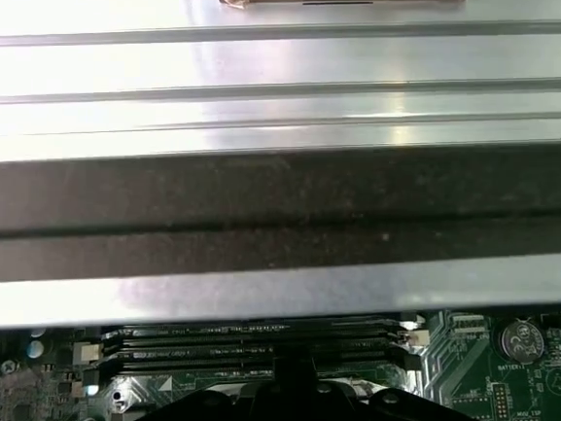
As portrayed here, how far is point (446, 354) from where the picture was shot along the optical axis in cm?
18.5

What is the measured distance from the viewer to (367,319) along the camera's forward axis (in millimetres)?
181

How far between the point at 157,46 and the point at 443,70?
178 millimetres

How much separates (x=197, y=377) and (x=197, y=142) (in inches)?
5.06

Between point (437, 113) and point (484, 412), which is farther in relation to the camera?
point (437, 113)

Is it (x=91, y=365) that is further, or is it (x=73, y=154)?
(x=73, y=154)

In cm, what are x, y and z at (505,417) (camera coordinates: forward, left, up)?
(18.0, -10.6, -9.8)

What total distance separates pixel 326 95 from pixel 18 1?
0.649 ft

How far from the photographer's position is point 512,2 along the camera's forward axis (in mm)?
243

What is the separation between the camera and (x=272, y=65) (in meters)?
0.234

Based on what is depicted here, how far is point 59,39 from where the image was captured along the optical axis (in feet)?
0.754

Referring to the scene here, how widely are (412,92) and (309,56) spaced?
0.221 ft

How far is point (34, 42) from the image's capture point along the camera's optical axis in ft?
0.752

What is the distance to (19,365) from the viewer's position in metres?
0.179

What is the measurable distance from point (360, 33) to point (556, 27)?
0.418 feet

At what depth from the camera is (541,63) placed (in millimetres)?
239

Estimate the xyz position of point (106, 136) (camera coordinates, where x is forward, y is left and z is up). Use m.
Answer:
(0.226, 0.103, 0.044)

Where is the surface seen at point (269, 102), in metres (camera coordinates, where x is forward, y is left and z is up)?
(0.232, 0.006, 0.065)

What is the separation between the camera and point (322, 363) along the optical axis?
0.180 metres
